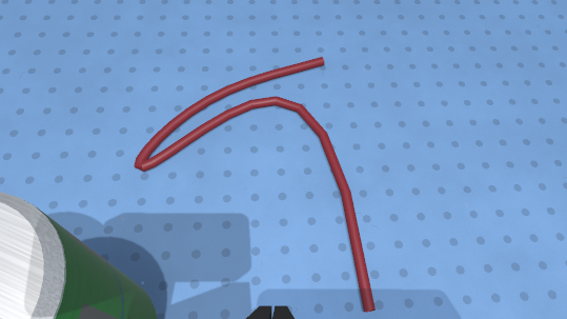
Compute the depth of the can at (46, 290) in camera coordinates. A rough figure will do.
12 cm
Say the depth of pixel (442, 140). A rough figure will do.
29 cm
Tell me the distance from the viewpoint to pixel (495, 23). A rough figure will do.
35 cm
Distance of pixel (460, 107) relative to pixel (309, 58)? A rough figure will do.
12 cm
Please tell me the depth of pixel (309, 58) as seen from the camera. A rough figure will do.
33 cm
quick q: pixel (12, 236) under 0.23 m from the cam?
yes
